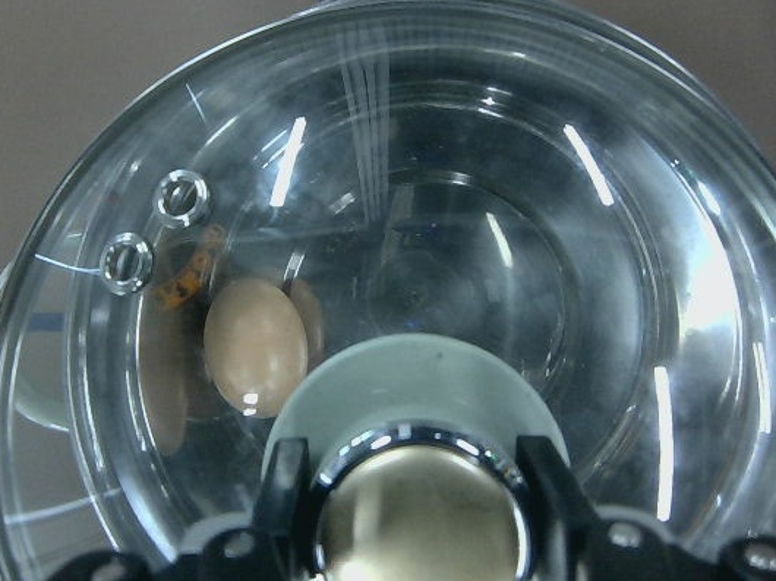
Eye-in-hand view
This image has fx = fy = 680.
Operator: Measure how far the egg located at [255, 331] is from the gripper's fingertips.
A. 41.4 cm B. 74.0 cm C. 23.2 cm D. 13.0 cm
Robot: D.
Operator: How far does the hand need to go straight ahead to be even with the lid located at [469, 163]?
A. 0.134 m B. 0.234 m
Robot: A.
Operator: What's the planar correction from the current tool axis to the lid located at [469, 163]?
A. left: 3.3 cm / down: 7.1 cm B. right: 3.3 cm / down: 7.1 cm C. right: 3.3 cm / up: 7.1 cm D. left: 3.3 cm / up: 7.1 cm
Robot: C.
